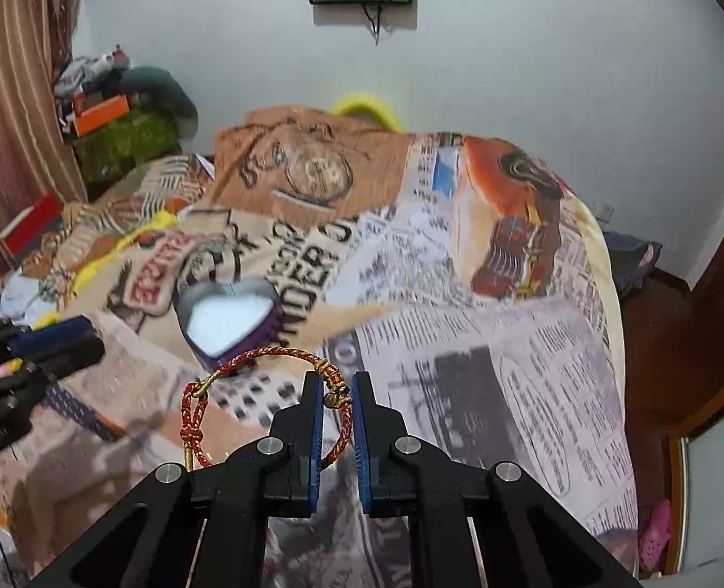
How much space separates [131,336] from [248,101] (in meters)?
1.431

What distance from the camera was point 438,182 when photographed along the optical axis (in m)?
0.624

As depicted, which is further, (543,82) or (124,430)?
(543,82)

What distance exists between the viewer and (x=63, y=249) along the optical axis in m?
0.611

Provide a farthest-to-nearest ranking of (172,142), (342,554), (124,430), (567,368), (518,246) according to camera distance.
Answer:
(172,142) → (518,246) → (567,368) → (124,430) → (342,554)

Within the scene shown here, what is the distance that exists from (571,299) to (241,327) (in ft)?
1.285

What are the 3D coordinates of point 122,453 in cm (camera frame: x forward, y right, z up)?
(16.5, -16.9, -11.5)

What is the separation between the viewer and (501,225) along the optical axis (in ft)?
1.613

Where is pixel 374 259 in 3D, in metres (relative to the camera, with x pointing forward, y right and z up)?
(0.371, 0.014, 0.039)

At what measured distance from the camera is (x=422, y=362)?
248 mm

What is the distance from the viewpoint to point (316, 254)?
37.1 centimetres

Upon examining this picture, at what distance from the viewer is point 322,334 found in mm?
281

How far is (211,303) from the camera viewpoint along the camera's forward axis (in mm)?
297

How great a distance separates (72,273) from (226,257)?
1.786 ft

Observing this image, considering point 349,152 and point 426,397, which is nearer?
point 426,397

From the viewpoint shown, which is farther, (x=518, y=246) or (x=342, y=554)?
(x=518, y=246)

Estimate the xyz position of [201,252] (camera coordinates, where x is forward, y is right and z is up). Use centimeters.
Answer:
(36.4, -19.7, 5.2)

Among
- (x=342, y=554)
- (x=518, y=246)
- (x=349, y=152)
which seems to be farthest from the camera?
(x=349, y=152)

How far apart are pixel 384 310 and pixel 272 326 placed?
0.103 meters

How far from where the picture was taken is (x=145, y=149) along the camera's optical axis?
1.236 meters

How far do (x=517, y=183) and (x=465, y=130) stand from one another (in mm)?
815

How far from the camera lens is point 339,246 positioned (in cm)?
38.6

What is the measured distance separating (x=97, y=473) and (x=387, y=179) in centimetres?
63.4
